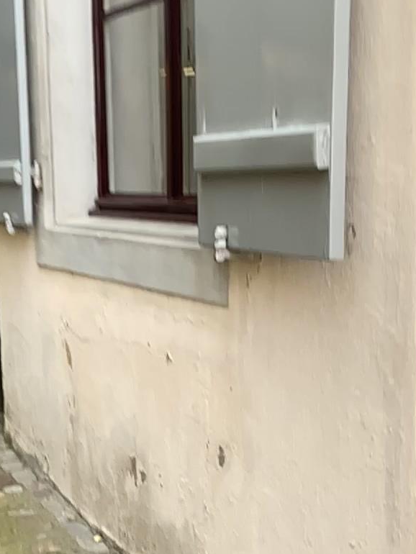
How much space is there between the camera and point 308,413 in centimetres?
236

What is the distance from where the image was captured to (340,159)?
2.09m

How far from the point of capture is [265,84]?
234cm

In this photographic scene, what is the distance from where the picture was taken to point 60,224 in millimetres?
3696

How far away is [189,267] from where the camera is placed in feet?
9.18

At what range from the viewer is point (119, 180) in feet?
13.7

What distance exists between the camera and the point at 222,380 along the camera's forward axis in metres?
2.71

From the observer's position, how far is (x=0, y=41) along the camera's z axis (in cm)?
401
